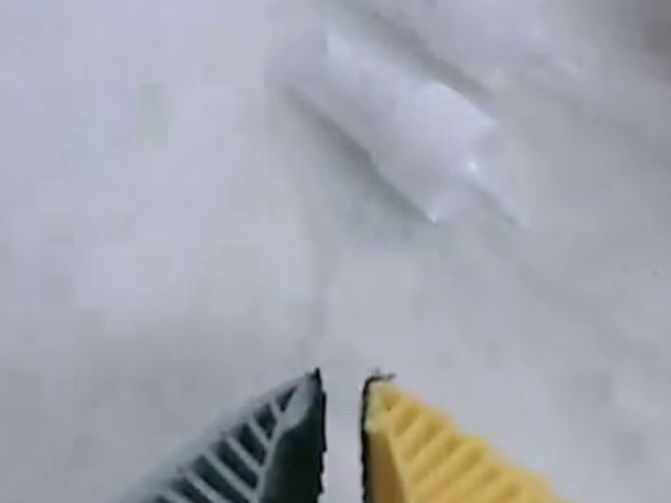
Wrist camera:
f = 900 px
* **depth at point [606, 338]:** 19.2 centimeters.
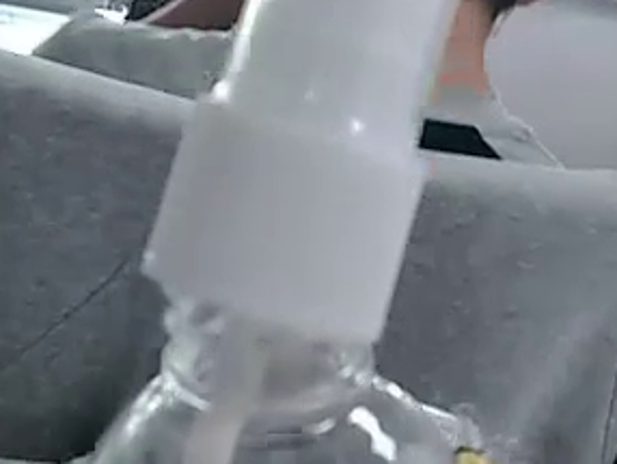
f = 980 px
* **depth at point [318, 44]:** 12.1 centimeters.
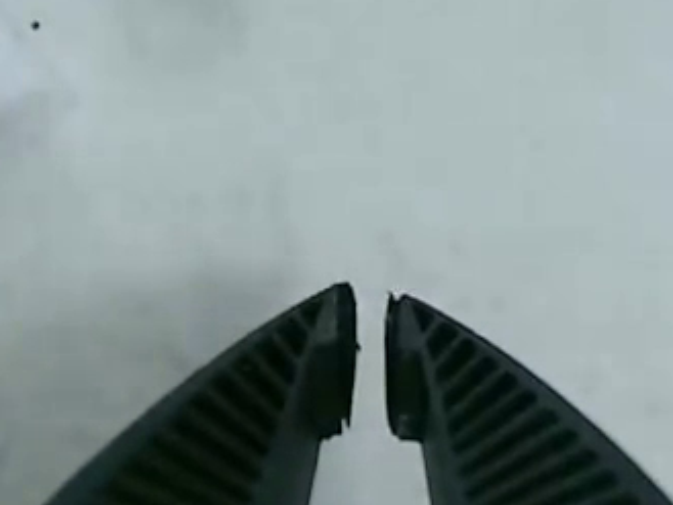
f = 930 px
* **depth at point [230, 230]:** 14.8 centimeters.
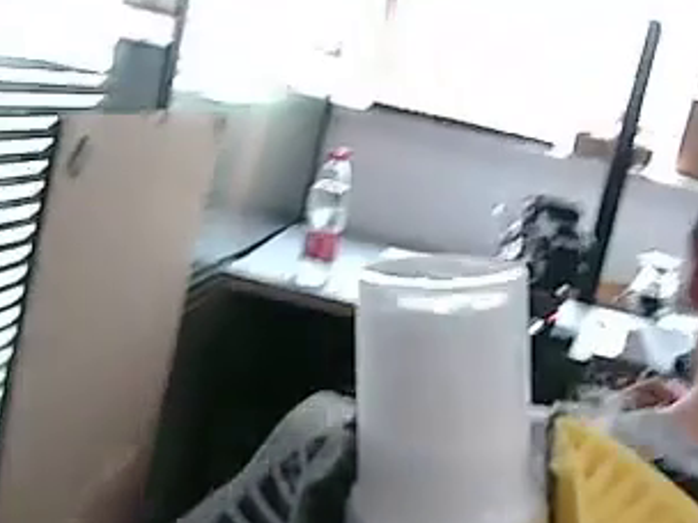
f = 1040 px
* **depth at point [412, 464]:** 11.7 centimeters.
